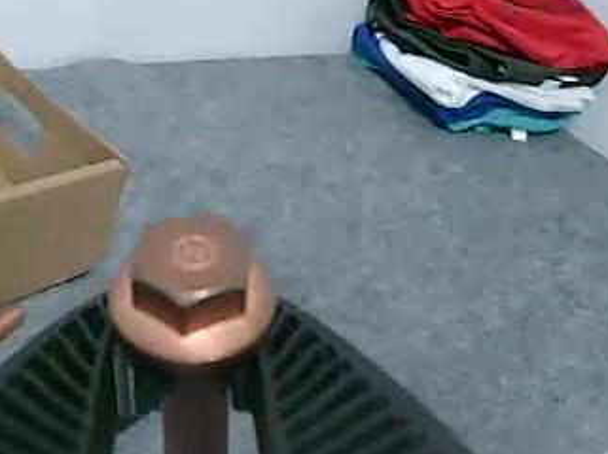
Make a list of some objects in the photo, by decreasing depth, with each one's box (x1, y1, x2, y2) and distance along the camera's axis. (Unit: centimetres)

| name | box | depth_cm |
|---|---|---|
| blue folded cloth | [350, 23, 574, 134] | 70.0 |
| white folded cloth | [377, 34, 597, 114] | 67.8 |

